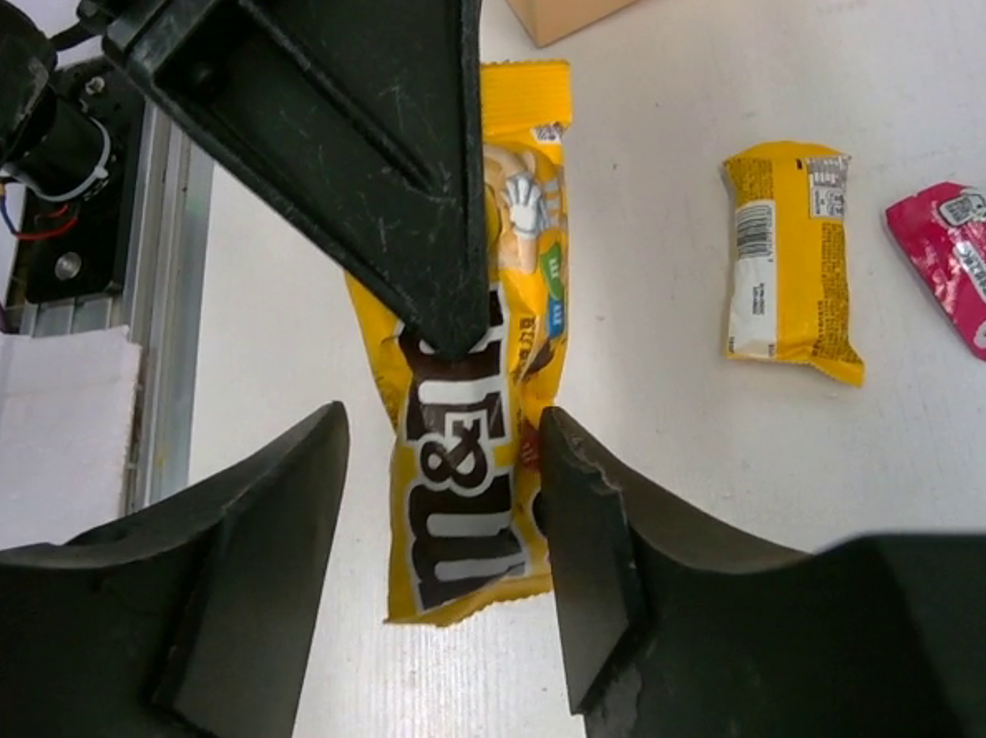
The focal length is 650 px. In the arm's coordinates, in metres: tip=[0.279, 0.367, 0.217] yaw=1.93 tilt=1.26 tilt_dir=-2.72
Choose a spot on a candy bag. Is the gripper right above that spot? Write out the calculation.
Candy bag: at (946, 228)
Where the gripper would land: (442, 422)
Gap right in the image ≈ 0.210 m
Gap up in the image ≈ 0.129 m
Image right, in the arm's axes = (cos(yaw), sin(yaw)) = (cos(1.93), sin(1.93)) = (-0.352, 0.936)
Image up, in the arm's axes = (-sin(yaw), cos(yaw)) = (-0.936, -0.352)
Move = gap right × image right + gap up × image up = 0.210 × (-0.352, 0.936) + 0.129 × (-0.936, -0.352) = (-0.195, 0.151) m
New position = tip + move = (0.279, 0.367) + (-0.195, 0.151) = (0.084, 0.518) m
Length of the move = √((-0.195)² + 0.151²) = 0.247 m
Lined up (within 0.02 m)? 0.247 ≥ 0.02, so no
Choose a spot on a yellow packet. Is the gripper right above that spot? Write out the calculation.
Yellow packet: at (792, 291)
Where the gripper would land: (442, 422)
Gap right in the image ≈ 0.134 m
Gap up in the image ≈ 0.100 m
Image right, in the arm's axes = (cos(yaw), sin(yaw)) = (cos(1.93), sin(1.93)) = (-0.352, 0.936)
Image up, in the arm's axes = (-sin(yaw), cos(yaw)) = (-0.936, -0.352)
Move = gap right × image right + gap up × image up = 0.134 × (-0.352, 0.936) + 0.100 × (-0.936, -0.352) = (-0.141, 0.090) m
New position = tip + move = (0.279, 0.367) + (-0.141, 0.090) = (0.138, 0.457) m
Length of the move = √((-0.141)² + 0.090²) = 0.167 m
Lined up (within 0.02 m)? 0.167 ≥ 0.02, so no
